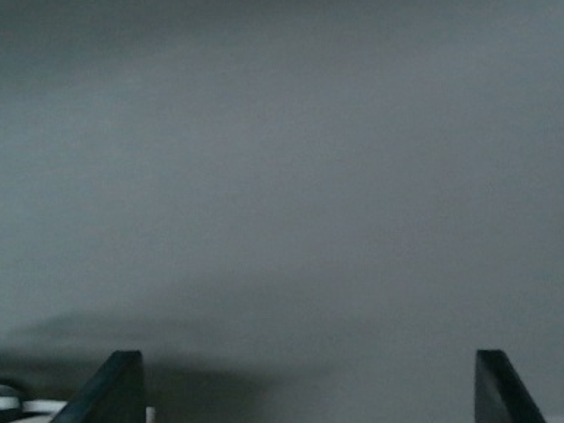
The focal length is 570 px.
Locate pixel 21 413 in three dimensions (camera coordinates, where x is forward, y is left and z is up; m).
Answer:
(0.496, 0.213, -0.165)

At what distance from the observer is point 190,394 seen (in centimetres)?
59.1

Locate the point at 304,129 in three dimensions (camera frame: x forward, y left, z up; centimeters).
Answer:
(51.7, -2.1, 7.6)

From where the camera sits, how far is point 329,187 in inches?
20.61

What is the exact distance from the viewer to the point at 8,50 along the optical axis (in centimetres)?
55.0

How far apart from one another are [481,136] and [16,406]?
18.14 inches

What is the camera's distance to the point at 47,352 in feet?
1.999

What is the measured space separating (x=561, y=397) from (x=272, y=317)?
0.287 metres

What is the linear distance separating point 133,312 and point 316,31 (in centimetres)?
32.7

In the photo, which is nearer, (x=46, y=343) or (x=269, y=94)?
(x=269, y=94)

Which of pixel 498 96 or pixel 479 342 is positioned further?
pixel 479 342

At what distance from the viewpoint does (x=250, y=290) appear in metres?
0.558

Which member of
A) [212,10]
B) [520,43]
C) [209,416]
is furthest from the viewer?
[209,416]

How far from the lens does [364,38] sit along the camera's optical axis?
491mm

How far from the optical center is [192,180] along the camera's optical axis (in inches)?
21.46

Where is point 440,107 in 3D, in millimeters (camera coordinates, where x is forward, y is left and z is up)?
(492, -142, 94)

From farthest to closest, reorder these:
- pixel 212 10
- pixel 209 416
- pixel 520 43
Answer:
pixel 209 416
pixel 212 10
pixel 520 43

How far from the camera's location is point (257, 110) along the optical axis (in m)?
0.520

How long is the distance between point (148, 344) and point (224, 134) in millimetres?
226

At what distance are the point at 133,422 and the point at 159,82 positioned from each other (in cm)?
42.3

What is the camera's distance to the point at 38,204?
578 millimetres

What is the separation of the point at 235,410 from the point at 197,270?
14.8cm

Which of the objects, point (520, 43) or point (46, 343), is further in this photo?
point (46, 343)
